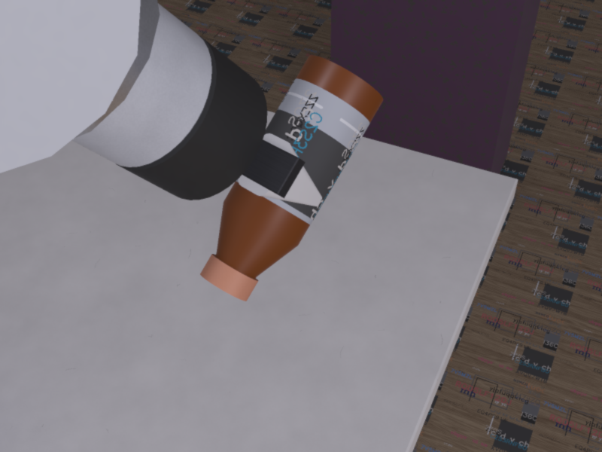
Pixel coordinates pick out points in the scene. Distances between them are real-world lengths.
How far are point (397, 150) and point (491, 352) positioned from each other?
3.156 feet

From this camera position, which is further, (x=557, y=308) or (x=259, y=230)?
(x=557, y=308)

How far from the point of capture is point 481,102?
6.020ft

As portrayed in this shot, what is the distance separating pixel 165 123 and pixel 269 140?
2.53 inches

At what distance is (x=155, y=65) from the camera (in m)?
0.329

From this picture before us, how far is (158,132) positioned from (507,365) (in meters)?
1.508

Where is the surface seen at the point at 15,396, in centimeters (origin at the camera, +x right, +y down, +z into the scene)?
(-23.9, 14.3, 69.3)

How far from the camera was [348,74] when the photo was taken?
1.434 feet

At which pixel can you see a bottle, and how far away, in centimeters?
(317,138), 43.7 centimeters

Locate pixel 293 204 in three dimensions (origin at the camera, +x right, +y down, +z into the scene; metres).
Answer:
(-0.004, -0.011, 0.439)

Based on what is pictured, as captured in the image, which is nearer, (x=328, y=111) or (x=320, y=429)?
(x=328, y=111)

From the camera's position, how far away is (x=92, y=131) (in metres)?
0.334

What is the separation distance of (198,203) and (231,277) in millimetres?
418

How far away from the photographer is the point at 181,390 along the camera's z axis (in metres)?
0.695

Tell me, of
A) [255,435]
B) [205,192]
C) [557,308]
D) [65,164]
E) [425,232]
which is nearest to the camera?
[205,192]

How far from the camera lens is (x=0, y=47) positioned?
0.258 metres

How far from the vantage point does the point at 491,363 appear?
173.6 centimetres

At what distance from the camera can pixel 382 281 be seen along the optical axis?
778 millimetres
